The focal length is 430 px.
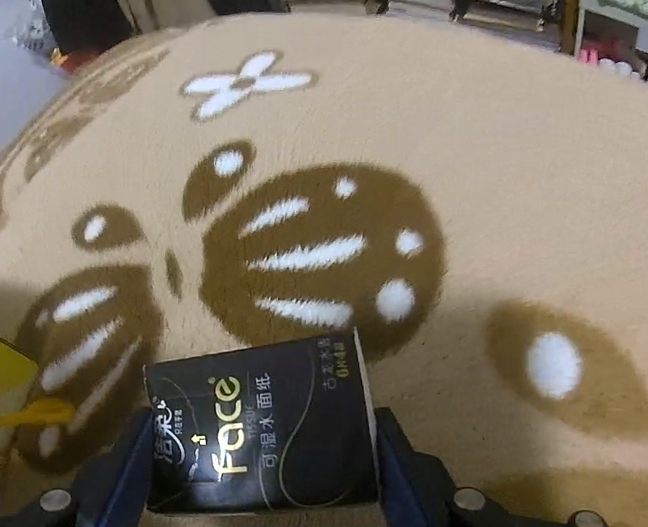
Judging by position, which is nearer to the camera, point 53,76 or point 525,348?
point 525,348

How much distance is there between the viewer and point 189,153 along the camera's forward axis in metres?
0.262

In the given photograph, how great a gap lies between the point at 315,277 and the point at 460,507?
135 mm

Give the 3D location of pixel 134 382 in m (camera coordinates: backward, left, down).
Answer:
(-0.184, 0.089, 0.056)

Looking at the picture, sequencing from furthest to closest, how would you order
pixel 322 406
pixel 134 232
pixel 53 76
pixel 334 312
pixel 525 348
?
pixel 53 76 > pixel 134 232 > pixel 334 312 > pixel 525 348 > pixel 322 406

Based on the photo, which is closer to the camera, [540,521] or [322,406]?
[540,521]

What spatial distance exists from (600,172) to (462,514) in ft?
0.709

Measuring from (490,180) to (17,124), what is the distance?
125.7cm

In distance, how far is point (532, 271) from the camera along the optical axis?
18.1 centimetres

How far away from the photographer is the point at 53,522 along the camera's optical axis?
0.190 ft

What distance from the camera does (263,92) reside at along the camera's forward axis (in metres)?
0.291

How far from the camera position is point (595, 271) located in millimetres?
175

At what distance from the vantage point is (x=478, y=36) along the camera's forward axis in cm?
30.8

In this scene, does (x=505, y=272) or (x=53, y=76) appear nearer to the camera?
(x=505, y=272)

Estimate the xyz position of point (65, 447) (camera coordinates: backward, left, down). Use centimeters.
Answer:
(-17.1, 12.7, 9.0)

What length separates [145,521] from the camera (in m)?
0.148

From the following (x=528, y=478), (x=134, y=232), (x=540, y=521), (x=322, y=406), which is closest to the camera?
(x=540, y=521)

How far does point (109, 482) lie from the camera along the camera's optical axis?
7.5 centimetres

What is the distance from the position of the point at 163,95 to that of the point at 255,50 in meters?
0.089

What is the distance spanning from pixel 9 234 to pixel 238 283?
21.2 cm

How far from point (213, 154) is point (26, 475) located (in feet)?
0.716

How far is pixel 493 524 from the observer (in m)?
0.067

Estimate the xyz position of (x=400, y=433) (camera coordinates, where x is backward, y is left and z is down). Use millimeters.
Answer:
(-102, -21, 43)
